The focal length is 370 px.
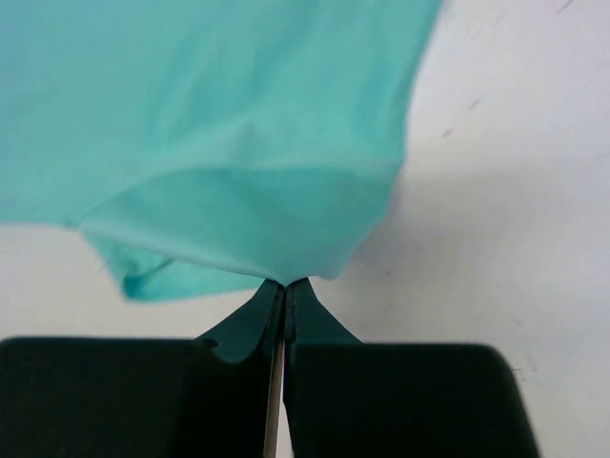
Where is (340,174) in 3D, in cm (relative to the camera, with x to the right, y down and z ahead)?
(2.3, -4.0, 24.7)

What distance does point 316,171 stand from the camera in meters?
0.247

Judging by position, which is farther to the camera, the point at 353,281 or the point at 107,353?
the point at 353,281

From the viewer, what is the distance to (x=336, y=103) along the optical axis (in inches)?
9.29

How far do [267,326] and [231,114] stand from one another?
0.188 m

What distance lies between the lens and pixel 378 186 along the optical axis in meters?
0.249

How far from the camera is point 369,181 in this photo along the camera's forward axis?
248mm

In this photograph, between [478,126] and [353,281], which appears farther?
[353,281]

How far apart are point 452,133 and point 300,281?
16.7 cm

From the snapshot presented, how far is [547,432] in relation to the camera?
27.8cm

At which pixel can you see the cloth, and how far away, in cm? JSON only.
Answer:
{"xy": [220, 125], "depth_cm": 24.4}

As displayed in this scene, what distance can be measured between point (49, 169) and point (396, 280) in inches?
10.34

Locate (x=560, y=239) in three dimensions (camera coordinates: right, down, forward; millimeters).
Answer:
(170, 3, 245)

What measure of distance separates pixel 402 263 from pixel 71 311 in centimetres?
26.4

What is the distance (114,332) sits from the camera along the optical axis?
11.84 inches

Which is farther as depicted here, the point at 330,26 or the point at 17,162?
the point at 17,162

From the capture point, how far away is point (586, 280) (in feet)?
0.819

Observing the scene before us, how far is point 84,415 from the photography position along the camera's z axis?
0.098ft
